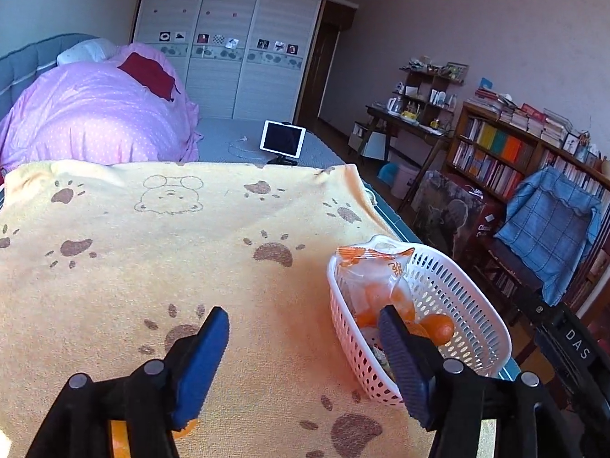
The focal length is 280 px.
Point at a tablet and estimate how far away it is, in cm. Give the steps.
Location: (283, 139)
Edge pixels: (278, 154), (286, 123)
Span in the image = sqrt((286 - 278)^2 + (154 - 123)^2) = 32 px
Actual span ≈ 17.4 cm
Depth = focal length * actual span / span in the image = 280 * 17.4 / 32 = 152.2 cm
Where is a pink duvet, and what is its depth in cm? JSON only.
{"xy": [90, 118], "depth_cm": 70.4}
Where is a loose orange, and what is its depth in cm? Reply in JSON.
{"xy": [438, 327], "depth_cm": 24.9}
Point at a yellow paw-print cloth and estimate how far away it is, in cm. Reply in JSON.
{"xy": [122, 256], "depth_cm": 25.7}
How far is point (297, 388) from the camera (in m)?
0.21
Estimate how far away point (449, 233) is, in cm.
176.6
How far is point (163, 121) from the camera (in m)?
1.04
